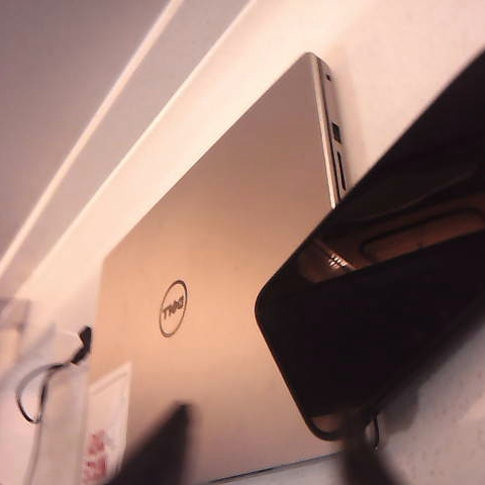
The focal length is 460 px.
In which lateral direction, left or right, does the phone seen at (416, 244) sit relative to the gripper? right
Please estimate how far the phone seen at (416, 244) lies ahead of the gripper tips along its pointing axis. 9.4 cm
